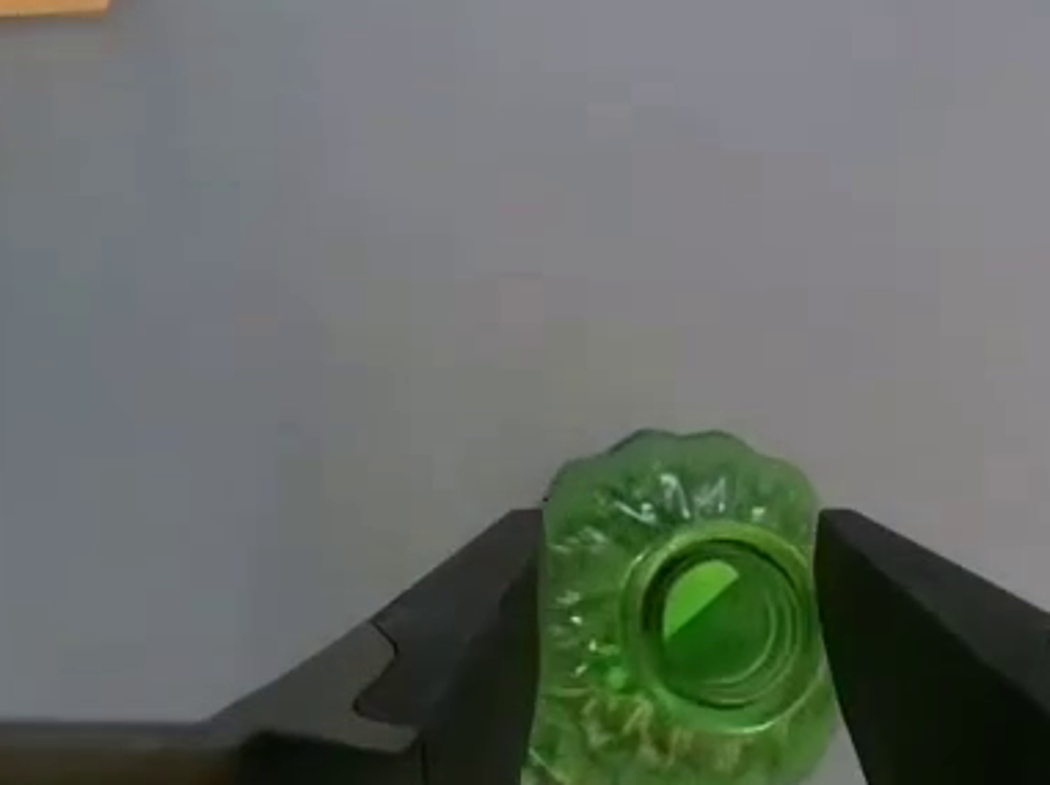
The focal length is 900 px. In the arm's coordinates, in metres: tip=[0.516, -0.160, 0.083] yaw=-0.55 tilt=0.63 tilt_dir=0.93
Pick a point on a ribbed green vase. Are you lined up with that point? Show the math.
Ribbed green vase: at (676, 626)
Going straight down, the gripper lands at: (674, 547)
Error right in the image ≈ 0.000 m
Error up in the image ≈ -0.009 m
Image right, in the arm's axes = (cos(yaw), sin(yaw)) = (cos(-0.55), sin(-0.55)) = (0.853, -0.523)
Image up, in the arm's axes = (-sin(yaw), cos(yaw)) = (0.523, 0.853)
Move = error right × image right + error up × image up = 0.000 × (0.853, -0.523) + (-0.009) × (0.523, 0.853) = (-0.005, -0.008) m
New position = tip + move = (0.516, -0.160) + (-0.005, -0.008) = (0.511, -0.168) m
Distance to move = √((-0.005)² + (-0.008)²) = 0.009 m
Lined up (within 0.02 m)? 0.009 < 0.02, so yes
